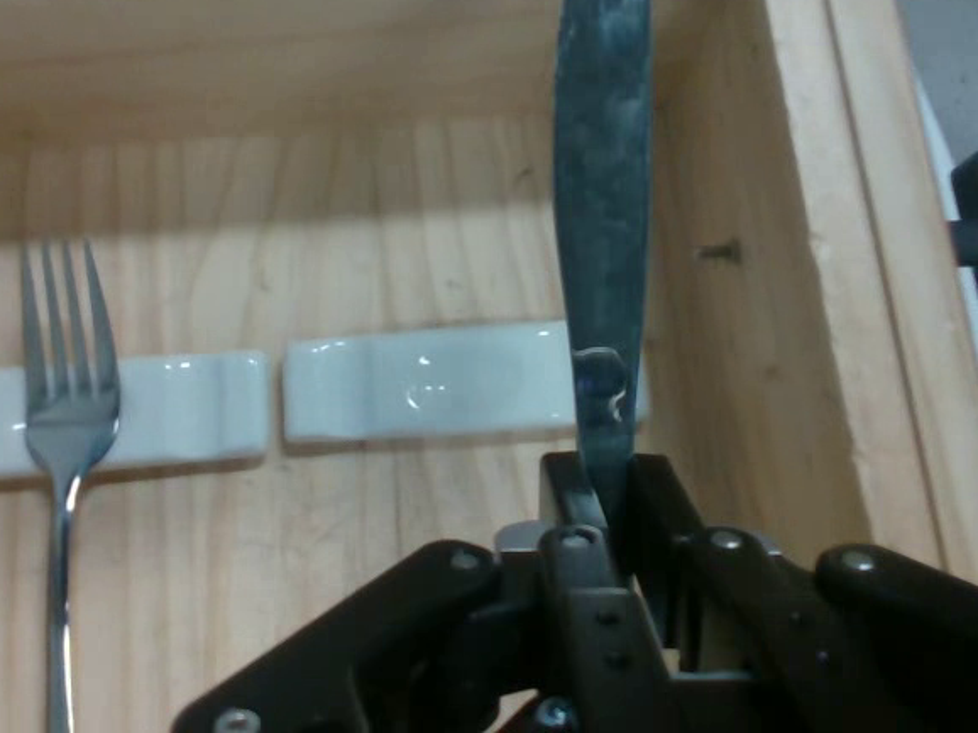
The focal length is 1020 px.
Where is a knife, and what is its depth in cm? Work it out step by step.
Pixel: (601, 209)
Edges: (555, 226), (648, 226)
Size in the image = 648 − 555 = 93 px
Real size ≈ 1.5 cm
Distance = focal length × real size ÷ size in the image = 1020 × 1.5 ÷ 93 = 16.5 cm
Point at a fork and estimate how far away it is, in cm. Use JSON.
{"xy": [65, 430], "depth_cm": 31.0}
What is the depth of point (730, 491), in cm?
31.3
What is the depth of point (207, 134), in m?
0.35
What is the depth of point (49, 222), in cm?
34.2
